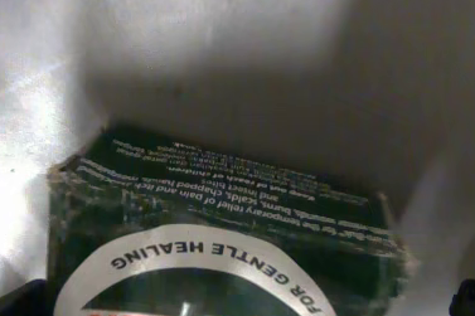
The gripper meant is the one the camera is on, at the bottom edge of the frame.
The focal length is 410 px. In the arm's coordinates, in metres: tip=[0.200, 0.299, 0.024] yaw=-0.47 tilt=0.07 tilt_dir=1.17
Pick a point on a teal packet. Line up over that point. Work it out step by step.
Teal packet: at (228, 261)
Where the gripper would land: (245, 304)
Offset right in the picture ≈ -0.002 m
Offset up in the picture ≈ 0.025 m
Picture right, in the arm's axes = (cos(yaw), sin(yaw)) = (cos(-0.47), sin(-0.47)) = (0.892, -0.453)
Picture up, in the arm's axes = (-sin(yaw), cos(yaw)) = (0.453, 0.892)
Move = offset right * picture right + offset up * picture up = -0.002 * (0.892, -0.453) + 0.025 * (0.453, 0.892) = (0.010, 0.023) m
New position = tip + move = (0.200, 0.299) + (0.010, 0.023) = (0.210, 0.322) m
Distance to move = sqrt(0.010^2 + 0.023^2) = 0.025 m
Lined up before moving (within 0.02 m)? 0.025 >= 0.02, so no
